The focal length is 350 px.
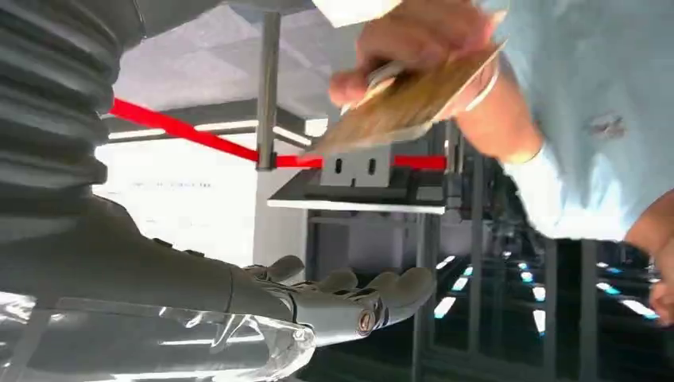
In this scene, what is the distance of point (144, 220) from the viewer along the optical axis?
12.091 feet
